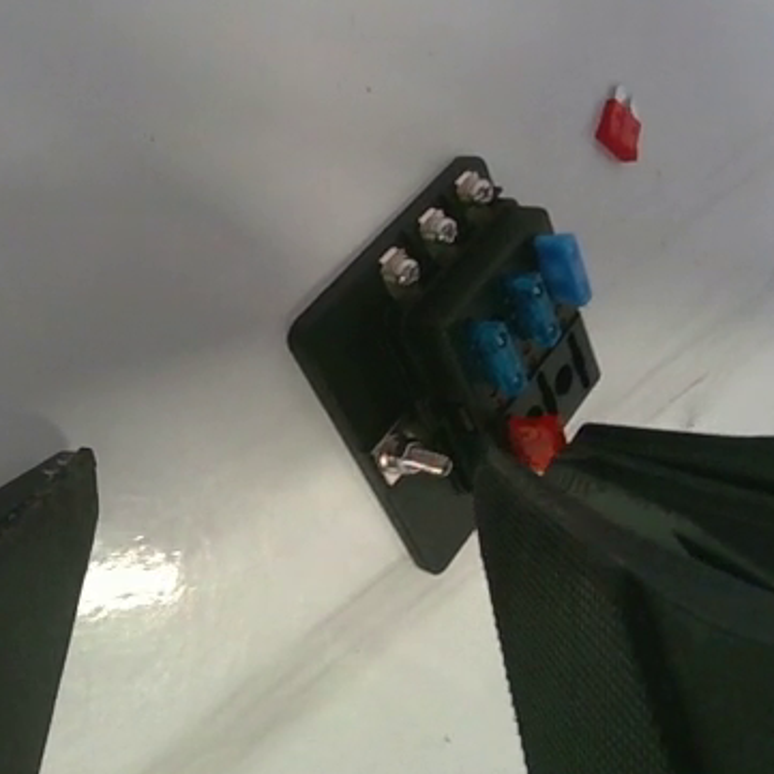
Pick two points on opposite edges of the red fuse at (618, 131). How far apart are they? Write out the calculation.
True span: about 2.0 cm
Opposite edges: (618, 88), (618, 159)
Apparent span = 159 - 88 = 71 px
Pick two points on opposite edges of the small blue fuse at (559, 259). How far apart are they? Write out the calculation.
True span: about 1.8 cm
Opposite edges: (552, 234), (574, 306)
Apparent span = sqrt((574 - 552)^2 + (306 - 234)^2) = 75 px
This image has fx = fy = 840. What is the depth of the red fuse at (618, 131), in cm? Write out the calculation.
Depth = focal length * true span / apparent span = 840 * 2.0 / 71 = 23.7 cm
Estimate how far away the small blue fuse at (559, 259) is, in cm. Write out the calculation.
Depth = focal length * true span / apparent span = 840 * 1.8 / 75 = 20.2 cm
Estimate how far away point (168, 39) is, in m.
0.151
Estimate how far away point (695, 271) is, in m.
0.295
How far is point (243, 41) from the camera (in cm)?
16.1
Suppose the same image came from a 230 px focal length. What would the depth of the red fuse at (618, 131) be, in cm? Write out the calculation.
Depth = focal length * true span / apparent span = 230 * 2.0 / 71 = 6.5 cm
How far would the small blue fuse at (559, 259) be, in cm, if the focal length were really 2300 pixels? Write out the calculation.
Depth = focal length * true span / apparent span = 2300 * 1.8 / 75 = 55.2 cm
